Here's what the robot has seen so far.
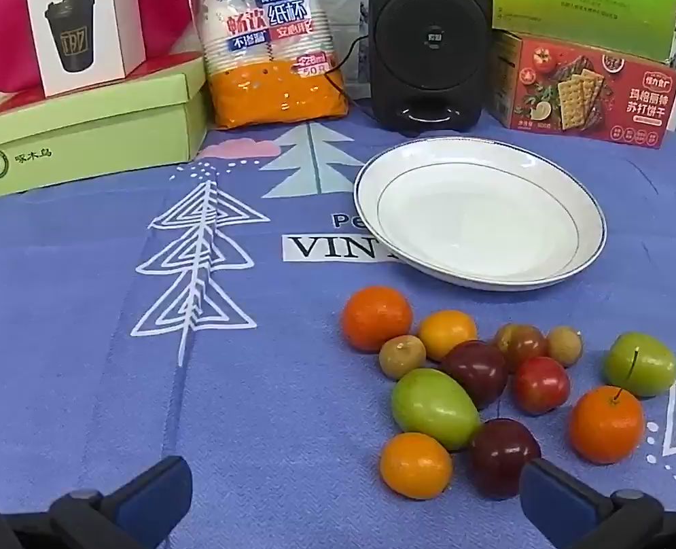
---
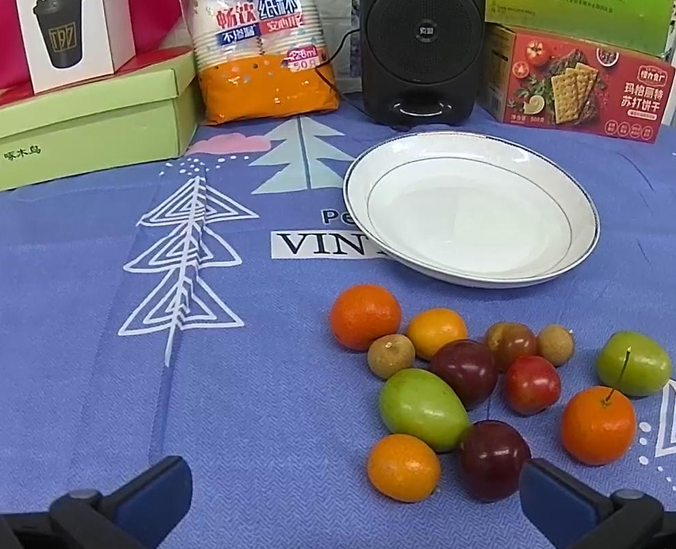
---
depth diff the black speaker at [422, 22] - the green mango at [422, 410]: 222 mm
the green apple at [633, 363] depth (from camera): 244 mm
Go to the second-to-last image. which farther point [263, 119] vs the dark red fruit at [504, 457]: Point [263, 119]
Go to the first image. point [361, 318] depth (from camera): 280 mm
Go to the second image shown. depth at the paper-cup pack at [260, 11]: 464 mm
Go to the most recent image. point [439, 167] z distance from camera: 441 mm
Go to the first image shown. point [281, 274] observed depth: 345 mm
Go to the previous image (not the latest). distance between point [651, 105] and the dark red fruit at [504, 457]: 520 mm
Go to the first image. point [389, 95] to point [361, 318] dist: 311 mm
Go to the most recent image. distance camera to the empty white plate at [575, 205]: 383 mm
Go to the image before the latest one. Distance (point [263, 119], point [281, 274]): 247 mm
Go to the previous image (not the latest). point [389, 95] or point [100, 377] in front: Point [100, 377]
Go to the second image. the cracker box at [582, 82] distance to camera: 492 mm
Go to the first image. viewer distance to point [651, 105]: 505 mm
